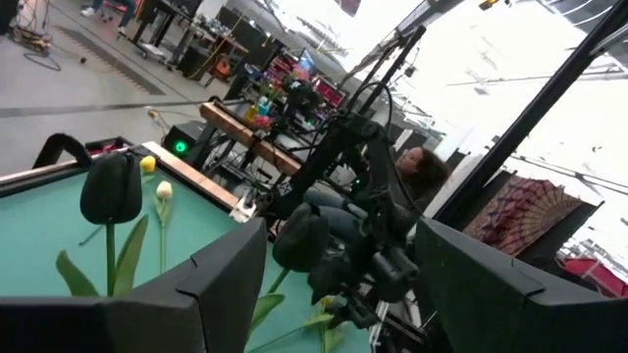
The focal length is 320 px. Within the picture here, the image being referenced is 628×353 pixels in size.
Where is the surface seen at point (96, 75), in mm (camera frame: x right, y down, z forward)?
(-2324, -1104, 3335)

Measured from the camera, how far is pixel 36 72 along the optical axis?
8.666 feet

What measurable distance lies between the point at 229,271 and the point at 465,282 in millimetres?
56

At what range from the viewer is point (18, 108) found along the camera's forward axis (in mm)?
2108

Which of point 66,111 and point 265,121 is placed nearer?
point 265,121

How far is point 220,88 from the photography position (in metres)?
5.63

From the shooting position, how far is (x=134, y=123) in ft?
9.78

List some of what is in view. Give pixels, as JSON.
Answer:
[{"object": "person", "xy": [417, 168]}]

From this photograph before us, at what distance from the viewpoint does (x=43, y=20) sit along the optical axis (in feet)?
10.84

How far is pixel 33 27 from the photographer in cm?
309.6

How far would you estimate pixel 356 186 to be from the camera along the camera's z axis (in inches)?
79.13

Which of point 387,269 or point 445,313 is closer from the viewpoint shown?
point 445,313

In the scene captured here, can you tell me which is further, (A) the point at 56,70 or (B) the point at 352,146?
(A) the point at 56,70

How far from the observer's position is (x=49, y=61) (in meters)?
2.93

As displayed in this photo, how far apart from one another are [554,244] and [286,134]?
2.21 metres

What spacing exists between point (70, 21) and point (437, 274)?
18.868 feet

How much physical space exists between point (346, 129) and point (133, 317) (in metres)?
0.68

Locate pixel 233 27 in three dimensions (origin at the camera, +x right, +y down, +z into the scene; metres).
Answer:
(-1.354, -2.470, 5.165)
